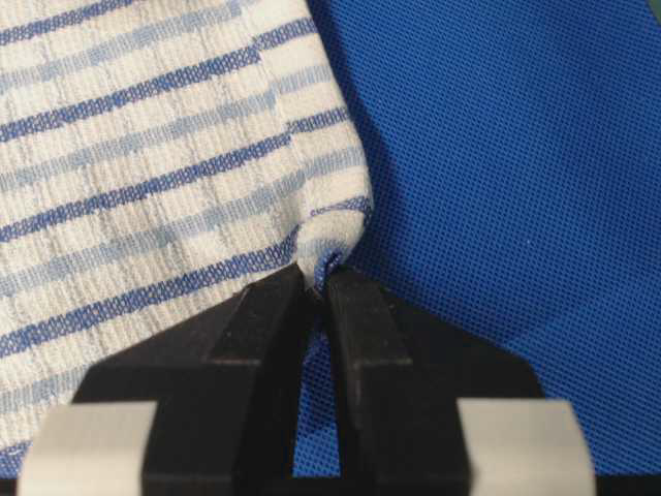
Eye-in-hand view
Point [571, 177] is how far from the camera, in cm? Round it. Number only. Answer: 17
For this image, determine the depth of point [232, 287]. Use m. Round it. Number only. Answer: 0.16
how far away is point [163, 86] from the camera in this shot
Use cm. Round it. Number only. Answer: 16
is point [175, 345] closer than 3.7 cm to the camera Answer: No.
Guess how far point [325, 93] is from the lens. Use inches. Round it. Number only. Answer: 7
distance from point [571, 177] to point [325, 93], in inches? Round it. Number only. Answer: 3
